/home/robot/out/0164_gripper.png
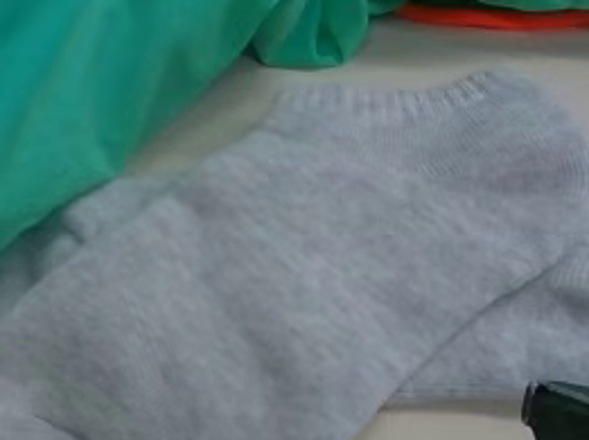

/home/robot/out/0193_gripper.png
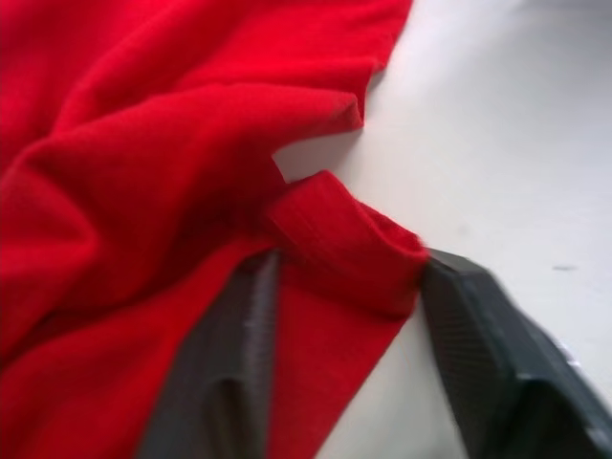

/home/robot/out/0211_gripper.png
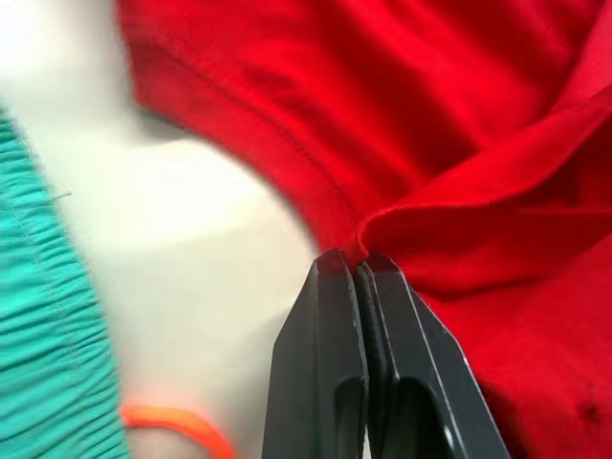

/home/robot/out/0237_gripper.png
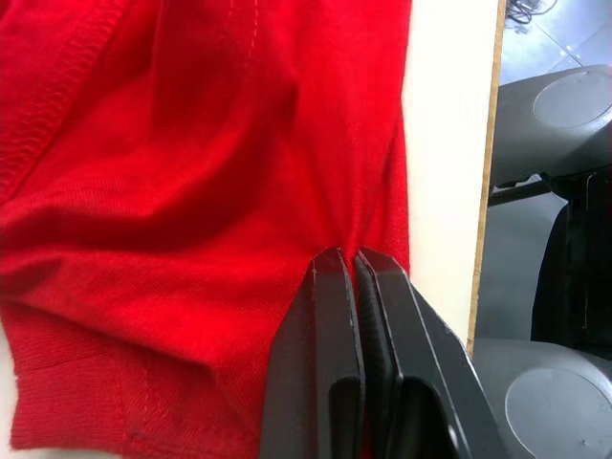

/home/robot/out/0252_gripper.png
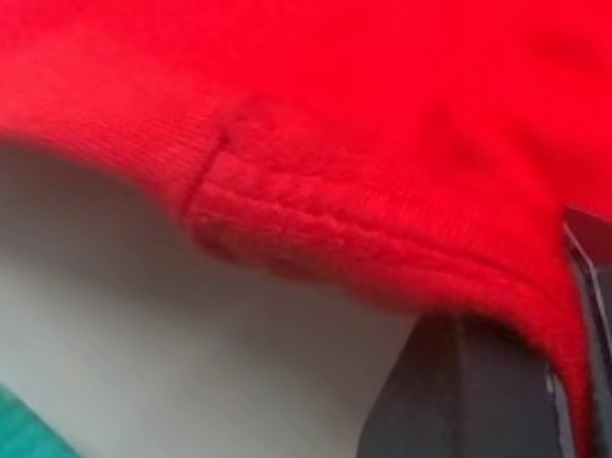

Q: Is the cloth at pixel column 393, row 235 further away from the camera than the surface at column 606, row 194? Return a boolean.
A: False
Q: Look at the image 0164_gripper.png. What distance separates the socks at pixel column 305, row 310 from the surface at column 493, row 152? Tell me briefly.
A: Approximately 7.4 cm.
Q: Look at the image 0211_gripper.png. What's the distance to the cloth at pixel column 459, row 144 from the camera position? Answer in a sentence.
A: I'd estimate 11.6 cm.
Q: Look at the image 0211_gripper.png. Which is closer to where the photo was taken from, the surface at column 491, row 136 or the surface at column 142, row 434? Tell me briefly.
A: Closer: the surface at column 142, row 434
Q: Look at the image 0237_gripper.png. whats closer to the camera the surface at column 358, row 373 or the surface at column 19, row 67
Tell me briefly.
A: Closer: the surface at column 358, row 373
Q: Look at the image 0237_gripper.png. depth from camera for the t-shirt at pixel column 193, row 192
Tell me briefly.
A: About 9.8 cm from the camera.
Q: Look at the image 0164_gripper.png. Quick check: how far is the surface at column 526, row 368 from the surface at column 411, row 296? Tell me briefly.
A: ~2.8 cm
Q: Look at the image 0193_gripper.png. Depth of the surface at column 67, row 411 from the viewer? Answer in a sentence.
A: I'd say 7.8 cm.
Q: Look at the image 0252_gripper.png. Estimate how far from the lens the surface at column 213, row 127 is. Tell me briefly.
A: 7.9 cm or so.
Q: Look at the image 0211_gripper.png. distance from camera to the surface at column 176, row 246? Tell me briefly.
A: 10.2 cm, roughly.
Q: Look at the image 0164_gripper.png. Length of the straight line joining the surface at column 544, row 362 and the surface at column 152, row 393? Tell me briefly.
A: Somewhere around 8.4 cm.
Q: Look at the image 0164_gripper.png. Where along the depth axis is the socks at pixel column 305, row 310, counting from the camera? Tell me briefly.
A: Estimated at 19.2 cm.
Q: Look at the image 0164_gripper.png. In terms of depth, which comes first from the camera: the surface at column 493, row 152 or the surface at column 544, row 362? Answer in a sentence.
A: That would be the surface at column 544, row 362.
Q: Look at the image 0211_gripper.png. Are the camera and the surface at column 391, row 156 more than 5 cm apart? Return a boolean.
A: True
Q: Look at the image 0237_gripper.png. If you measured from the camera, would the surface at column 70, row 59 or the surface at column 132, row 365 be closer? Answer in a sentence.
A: The surface at column 132, row 365 is nearer the lens.
